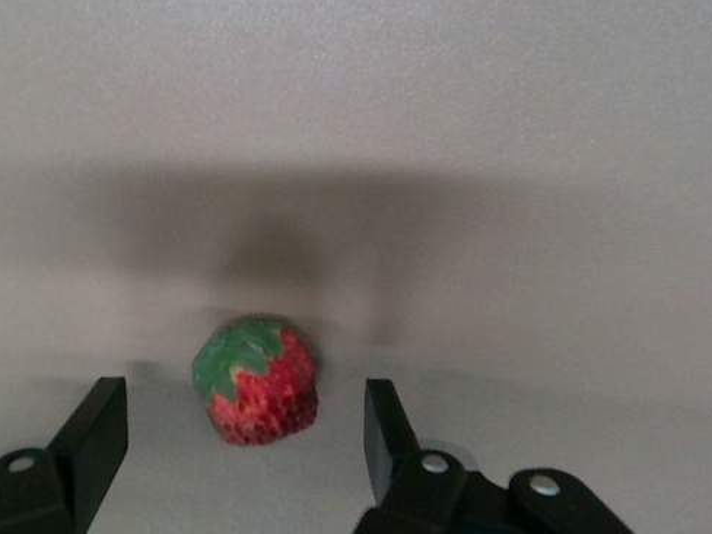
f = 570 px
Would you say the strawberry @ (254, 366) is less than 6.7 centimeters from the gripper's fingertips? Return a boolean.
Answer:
True
